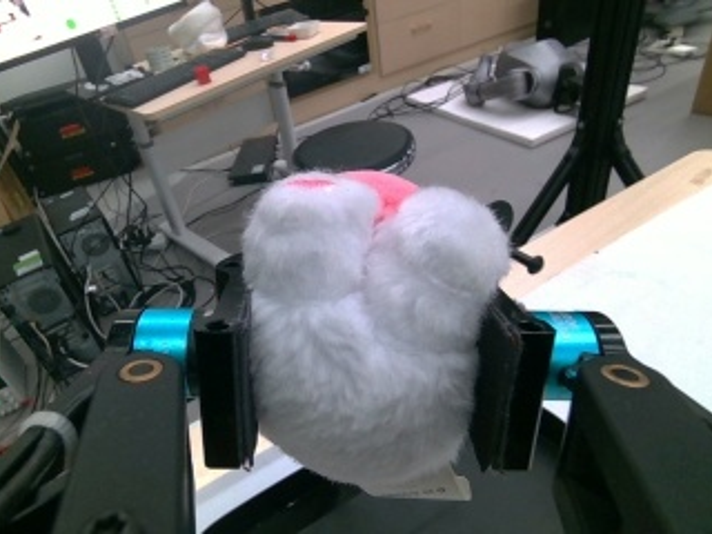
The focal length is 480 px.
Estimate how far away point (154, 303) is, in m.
1.601
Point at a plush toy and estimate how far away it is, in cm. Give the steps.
Location: (374, 252)
Edge pixels: (253, 300), (477, 356)
Size in the image = √((477 − 253)² + (356 − 300)²) = 231 px
Real size ≈ 3.9 cm
Depth = focal length × real size / size in the image = 480 × 3.9 / 231 = 8.1 cm
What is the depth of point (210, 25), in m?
1.536
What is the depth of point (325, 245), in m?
0.080
